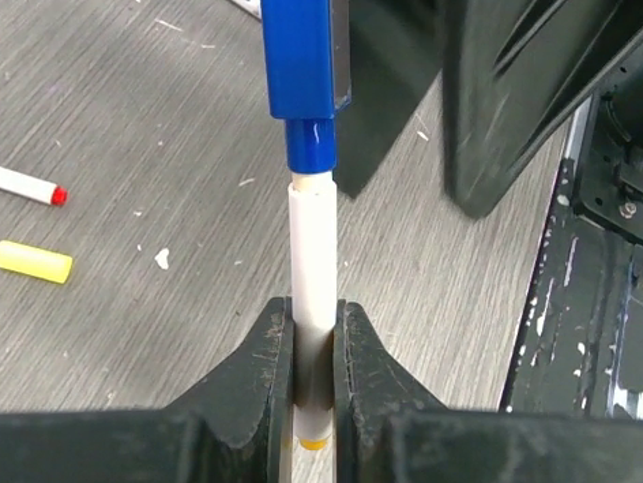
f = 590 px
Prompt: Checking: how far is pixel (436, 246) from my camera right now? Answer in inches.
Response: 13.6 in.

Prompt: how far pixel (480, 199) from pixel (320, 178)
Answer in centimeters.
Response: 5.6 cm.

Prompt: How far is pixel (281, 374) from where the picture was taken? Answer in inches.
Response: 3.7 in.

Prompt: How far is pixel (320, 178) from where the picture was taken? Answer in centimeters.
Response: 10.4 cm.

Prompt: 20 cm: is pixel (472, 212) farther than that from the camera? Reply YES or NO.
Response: NO.

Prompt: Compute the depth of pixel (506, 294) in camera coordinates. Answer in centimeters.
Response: 34.5 cm.

